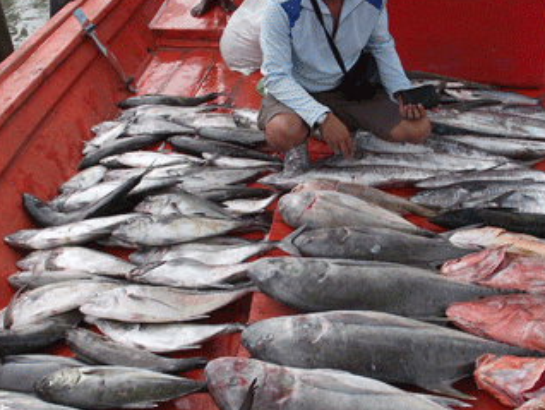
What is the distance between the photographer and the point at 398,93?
3.82 m

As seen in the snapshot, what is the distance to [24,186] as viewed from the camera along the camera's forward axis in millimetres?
3784

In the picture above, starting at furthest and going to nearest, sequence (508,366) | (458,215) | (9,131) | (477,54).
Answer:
(477,54), (9,131), (458,215), (508,366)

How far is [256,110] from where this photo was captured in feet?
15.2

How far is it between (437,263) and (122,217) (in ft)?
5.66

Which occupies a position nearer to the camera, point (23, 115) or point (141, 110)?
point (23, 115)

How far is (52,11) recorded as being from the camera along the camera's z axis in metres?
6.11

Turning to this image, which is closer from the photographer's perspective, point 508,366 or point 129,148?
point 508,366

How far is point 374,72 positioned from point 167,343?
217 centimetres

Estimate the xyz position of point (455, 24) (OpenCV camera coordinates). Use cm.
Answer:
(128, -126, 444)

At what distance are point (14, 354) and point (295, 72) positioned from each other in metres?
2.32

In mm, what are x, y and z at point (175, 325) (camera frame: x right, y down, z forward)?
(-448, 557, 2837)

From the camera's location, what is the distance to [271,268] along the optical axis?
2.72 meters

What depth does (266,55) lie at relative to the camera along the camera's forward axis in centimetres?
367

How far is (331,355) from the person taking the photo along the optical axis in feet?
7.61

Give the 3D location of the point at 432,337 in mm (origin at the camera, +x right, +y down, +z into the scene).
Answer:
(624, 515, 2365)

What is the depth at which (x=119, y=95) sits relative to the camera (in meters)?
5.11

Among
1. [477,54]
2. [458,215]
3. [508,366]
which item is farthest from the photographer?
[477,54]

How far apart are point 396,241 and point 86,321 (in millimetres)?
1557

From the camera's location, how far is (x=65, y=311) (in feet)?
9.82

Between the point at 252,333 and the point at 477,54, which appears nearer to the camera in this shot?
the point at 252,333

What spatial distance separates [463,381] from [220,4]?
475cm

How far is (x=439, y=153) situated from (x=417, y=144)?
0.15 meters
